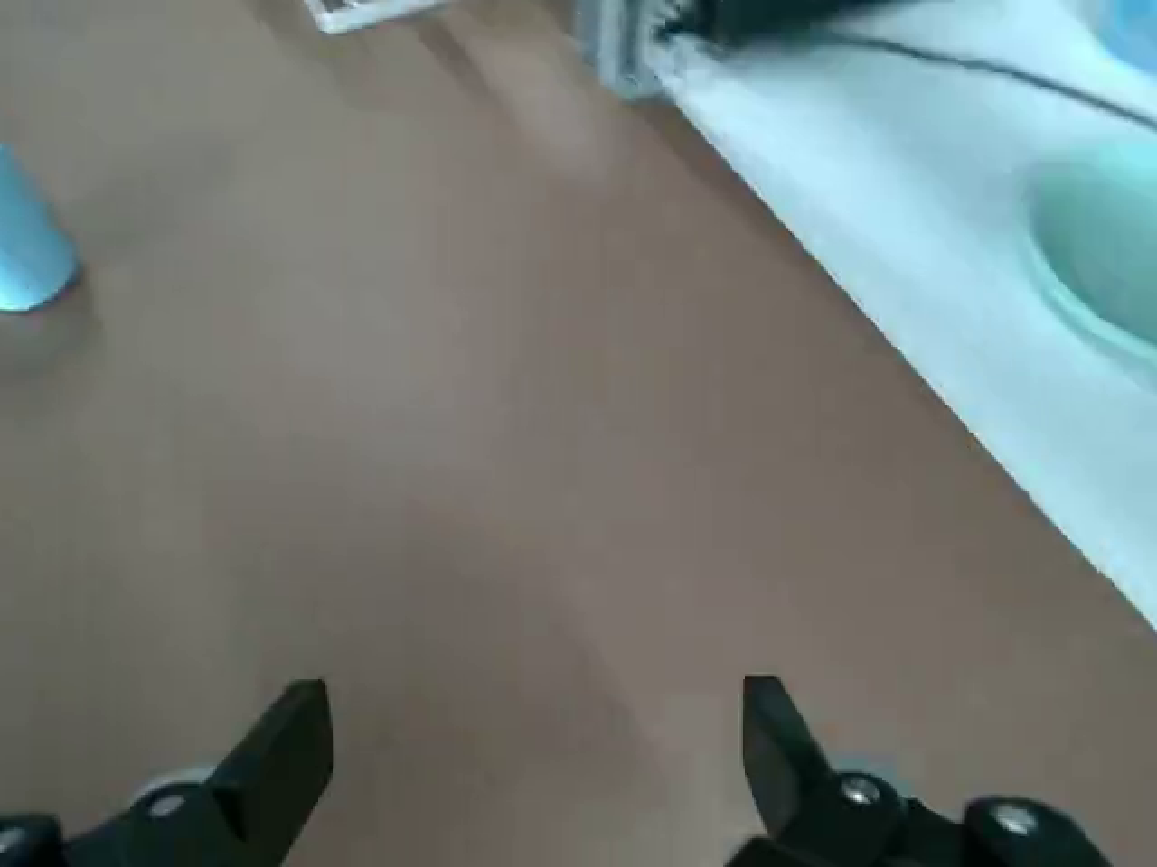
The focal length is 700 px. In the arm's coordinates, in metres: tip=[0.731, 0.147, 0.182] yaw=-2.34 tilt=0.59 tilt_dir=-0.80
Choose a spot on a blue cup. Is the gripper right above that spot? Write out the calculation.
Blue cup: pixel (38, 257)
Spot straight below the gripper: (556, 738)
Error right in the image ≈ -0.302 m
Error up in the image ≈ 0.256 m
Image right, in the arm's axes = (cos(yaw), sin(yaw)) = (cos(-2.34), sin(-2.34)) = (-0.696, -0.718)
Image up, in the arm's axes = (-sin(yaw), cos(yaw)) = (0.718, -0.696)
Move = error right × image right + error up × image up = -0.302 × (-0.696, -0.718) + 0.256 × (0.718, -0.696) = (0.394, 0.039) m
Goal = tip + move = (0.731, 0.147) + (0.394, 0.039) = (1.125, 0.186) m
Length of the move = √(0.394² + 0.039²) = 0.396 m
Lined up (within 0.02 m)? 0.396 ≥ 0.02, so no
